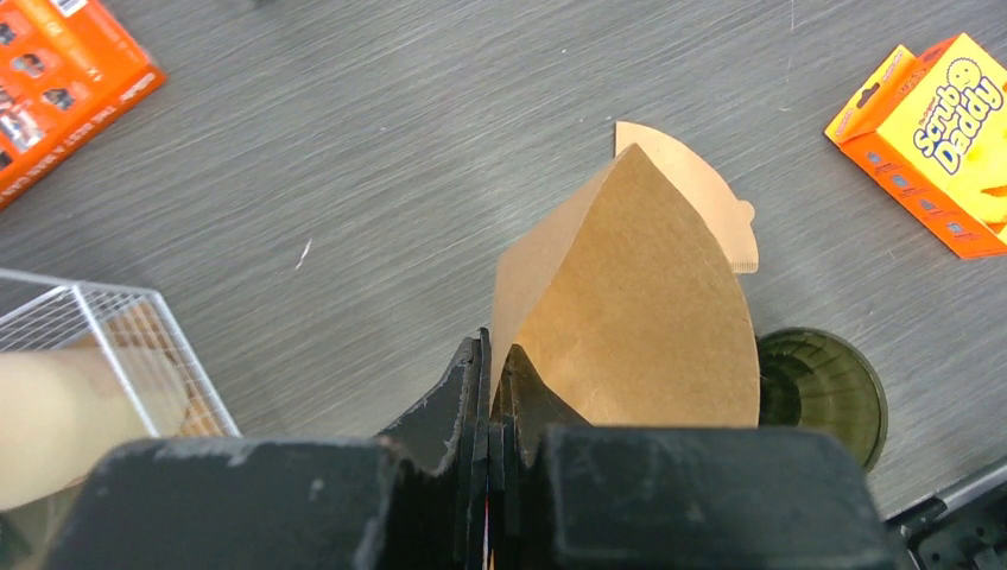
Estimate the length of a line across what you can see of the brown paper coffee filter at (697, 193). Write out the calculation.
True size ≈ 14.5 cm
Opposite edges: (625, 122), (757, 252)
Size in pixels = √((757 - 625)² + (252 - 122)²) = 185 px
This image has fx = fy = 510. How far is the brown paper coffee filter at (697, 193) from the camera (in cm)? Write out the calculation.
Depth = focal length × true size / size in pixels = 510 × 14.5 / 185 = 40.0 cm
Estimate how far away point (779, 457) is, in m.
0.033
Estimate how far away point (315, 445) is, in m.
0.034
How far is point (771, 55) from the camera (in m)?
0.413
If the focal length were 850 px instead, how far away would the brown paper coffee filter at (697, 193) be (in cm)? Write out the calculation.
Depth = focal length × true size / size in pixels = 850 × 14.5 / 185 = 66.6 cm
